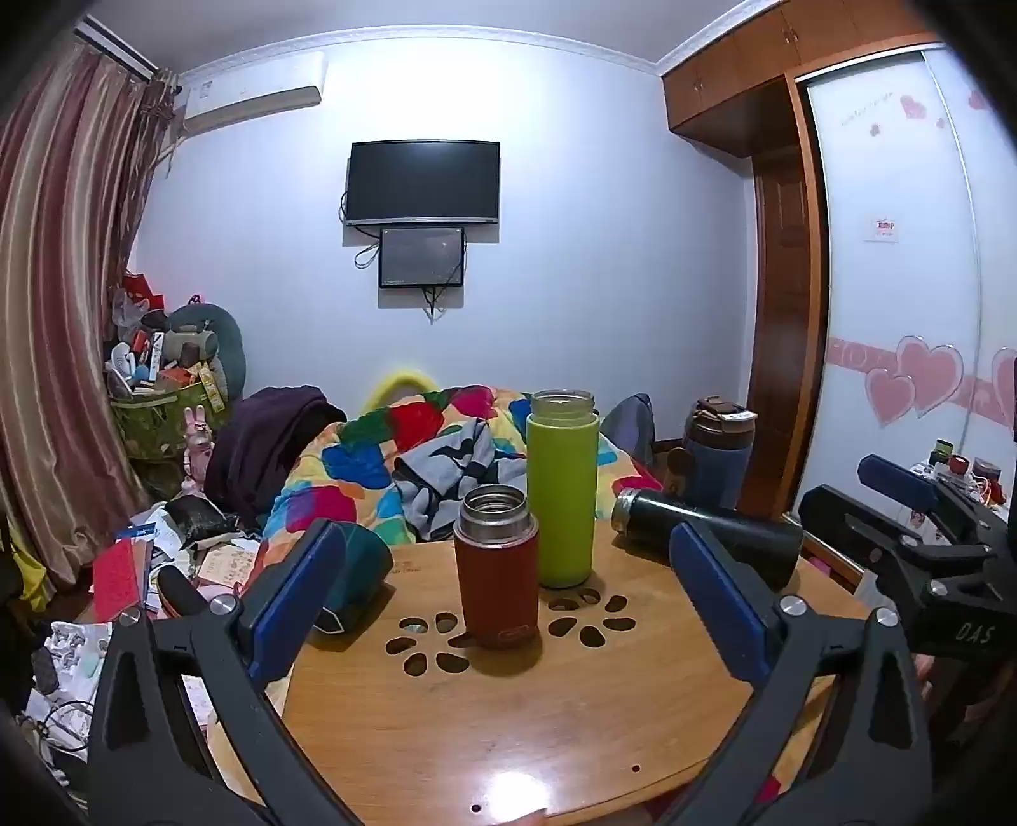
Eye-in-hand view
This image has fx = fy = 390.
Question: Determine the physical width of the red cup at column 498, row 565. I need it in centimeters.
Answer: 5.7

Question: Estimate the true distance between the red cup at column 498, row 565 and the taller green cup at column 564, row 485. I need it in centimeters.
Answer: 10.2

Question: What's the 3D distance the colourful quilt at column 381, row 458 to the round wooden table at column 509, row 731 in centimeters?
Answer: 75.6

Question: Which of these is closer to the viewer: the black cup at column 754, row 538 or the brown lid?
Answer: black cup

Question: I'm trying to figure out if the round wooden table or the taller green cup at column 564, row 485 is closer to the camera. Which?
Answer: round wooden table

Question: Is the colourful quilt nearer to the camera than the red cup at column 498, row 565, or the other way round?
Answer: red cup

